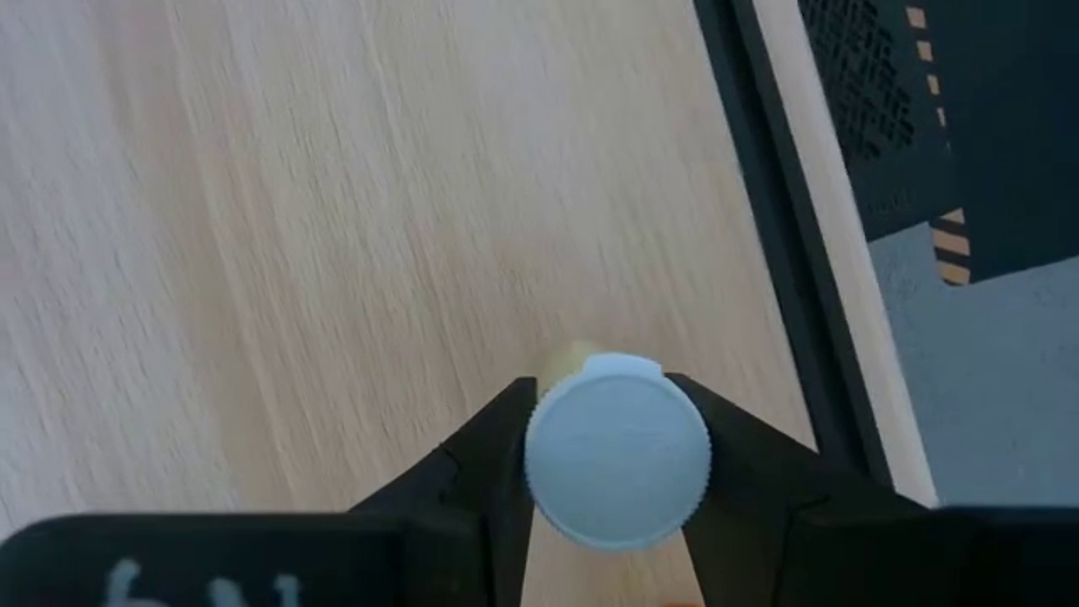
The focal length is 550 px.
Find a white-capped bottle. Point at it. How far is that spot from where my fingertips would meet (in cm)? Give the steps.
Where the fingertips would meet: pixel (598, 400), depth ≈ 10.9 cm
White-capped bottle: pixel (619, 454), depth ≈ 7.7 cm
Ahead = object depth − fingertip depth = 7.7 − 10.9 = -3.2 cm
Right of the fingertips ≈ 0.0 cm
Down from the fingertips ≈ 0.2 cm
Straight-line distance = √(ahead² + right² + down²) = √((-3.2)² + 0.0² + 0.2²) = 3.2 cm
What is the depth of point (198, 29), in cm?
13.1
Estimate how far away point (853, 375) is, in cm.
16.6
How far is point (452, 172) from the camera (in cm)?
13.7
